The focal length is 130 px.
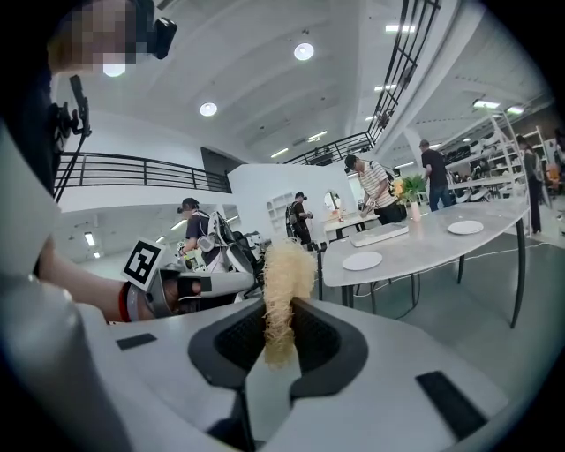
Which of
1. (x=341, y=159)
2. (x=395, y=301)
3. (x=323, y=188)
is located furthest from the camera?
(x=341, y=159)

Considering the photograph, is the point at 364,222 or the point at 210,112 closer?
the point at 364,222

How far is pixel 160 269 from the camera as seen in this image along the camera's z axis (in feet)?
0.407

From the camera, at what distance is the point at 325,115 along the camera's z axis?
453.5cm

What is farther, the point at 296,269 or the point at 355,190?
the point at 355,190

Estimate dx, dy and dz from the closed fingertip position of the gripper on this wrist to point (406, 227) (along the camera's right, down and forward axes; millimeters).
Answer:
(648, -61, 442)

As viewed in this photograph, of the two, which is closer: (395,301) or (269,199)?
(395,301)

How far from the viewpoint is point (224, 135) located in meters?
4.435

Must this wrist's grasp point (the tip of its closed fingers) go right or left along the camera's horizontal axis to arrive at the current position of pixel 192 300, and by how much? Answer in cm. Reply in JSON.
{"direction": "left", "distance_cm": 10.9}

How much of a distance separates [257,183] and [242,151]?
2.630 m

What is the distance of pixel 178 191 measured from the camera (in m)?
3.004

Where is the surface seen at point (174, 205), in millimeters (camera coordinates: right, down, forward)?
(-2791, -610, 2882)

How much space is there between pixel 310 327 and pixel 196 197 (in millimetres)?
4302

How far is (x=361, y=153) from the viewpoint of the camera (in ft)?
14.591

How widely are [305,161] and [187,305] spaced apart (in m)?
5.958

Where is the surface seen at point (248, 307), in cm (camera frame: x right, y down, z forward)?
(-2.4, 5.4, 8.3)

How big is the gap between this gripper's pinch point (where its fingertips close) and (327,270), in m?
0.445

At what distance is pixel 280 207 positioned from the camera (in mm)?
4099

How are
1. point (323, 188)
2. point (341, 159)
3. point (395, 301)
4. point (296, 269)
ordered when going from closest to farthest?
point (296, 269), point (395, 301), point (323, 188), point (341, 159)

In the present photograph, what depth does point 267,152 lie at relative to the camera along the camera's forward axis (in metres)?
5.871

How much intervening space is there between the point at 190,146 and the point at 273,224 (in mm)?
4009

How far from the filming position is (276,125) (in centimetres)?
479.0

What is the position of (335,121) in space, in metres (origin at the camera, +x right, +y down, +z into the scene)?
(2.281, -4.609, 4.612)

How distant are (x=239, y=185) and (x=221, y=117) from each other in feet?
8.289

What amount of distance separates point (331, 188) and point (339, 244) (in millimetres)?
3253

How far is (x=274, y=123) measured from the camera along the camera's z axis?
4.629m

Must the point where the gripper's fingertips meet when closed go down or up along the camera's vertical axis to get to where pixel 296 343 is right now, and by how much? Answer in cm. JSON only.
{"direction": "down", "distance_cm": 4.1}
